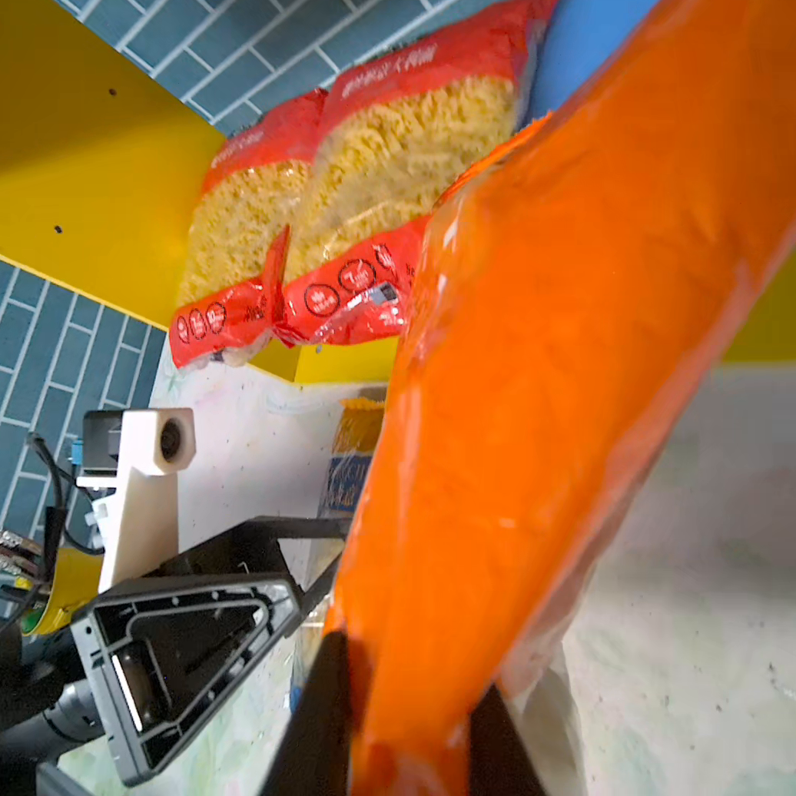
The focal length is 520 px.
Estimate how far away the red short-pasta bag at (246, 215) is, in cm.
39.5
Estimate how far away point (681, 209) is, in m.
0.07
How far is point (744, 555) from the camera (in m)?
0.29
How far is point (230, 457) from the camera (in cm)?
62.7
